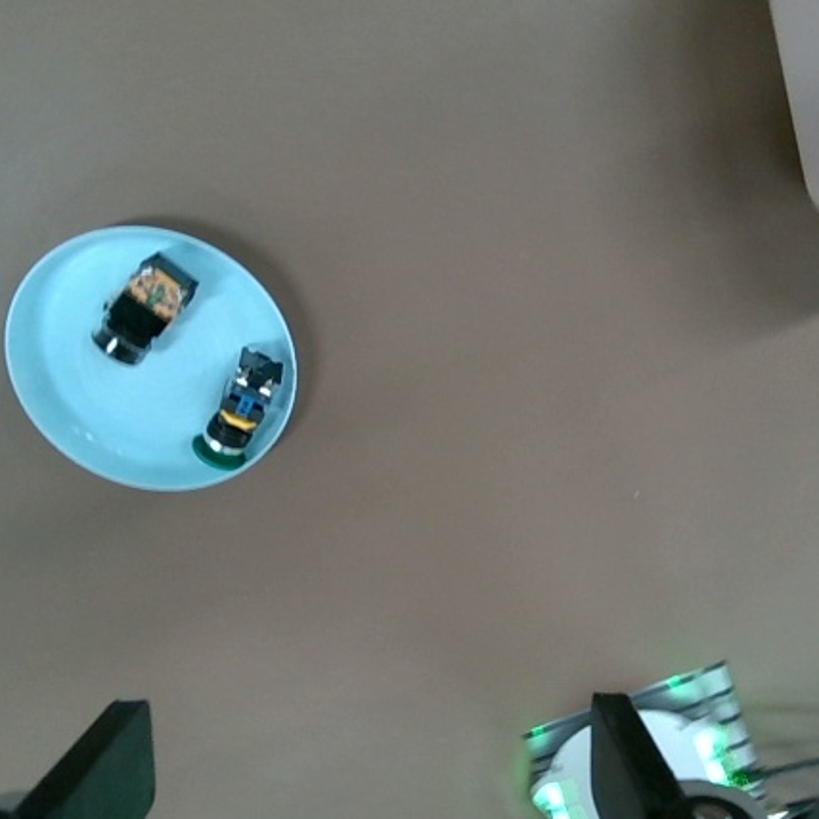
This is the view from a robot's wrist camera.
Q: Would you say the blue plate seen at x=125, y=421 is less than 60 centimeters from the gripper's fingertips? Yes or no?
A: yes
